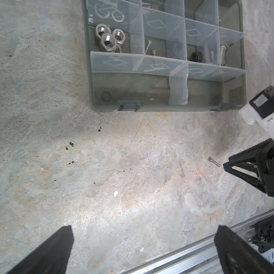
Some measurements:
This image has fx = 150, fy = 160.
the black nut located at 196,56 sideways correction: right: 0.107 m
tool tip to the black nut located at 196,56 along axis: 0.281 m
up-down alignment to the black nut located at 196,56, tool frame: up: 0.098 m
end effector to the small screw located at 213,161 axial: 0.223 m
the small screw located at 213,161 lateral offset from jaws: right: 0.154 m
